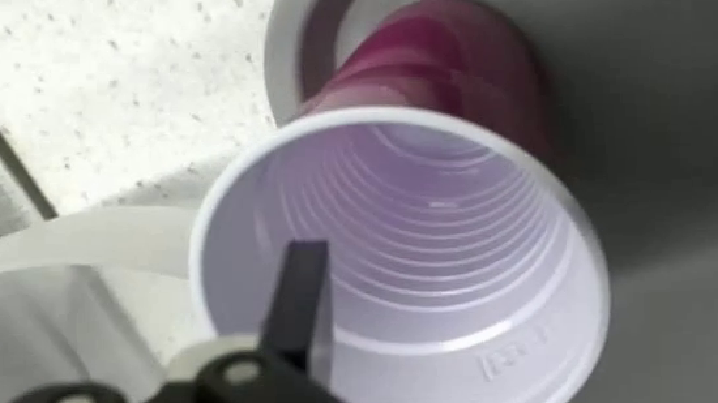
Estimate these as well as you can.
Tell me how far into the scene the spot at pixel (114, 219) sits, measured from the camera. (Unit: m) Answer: Approx. 0.300 metres
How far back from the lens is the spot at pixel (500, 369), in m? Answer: Approx. 0.236 metres
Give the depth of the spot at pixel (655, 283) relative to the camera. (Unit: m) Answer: Approx. 0.336 metres
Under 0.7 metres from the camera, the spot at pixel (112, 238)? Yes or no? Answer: Yes
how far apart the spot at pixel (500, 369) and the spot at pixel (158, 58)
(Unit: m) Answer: Approx. 0.162 metres
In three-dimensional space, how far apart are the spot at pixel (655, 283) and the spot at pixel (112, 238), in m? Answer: Approx. 0.186 metres
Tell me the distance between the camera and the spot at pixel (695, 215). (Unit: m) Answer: Approx. 0.320 metres
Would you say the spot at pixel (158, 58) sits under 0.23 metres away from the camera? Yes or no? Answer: No
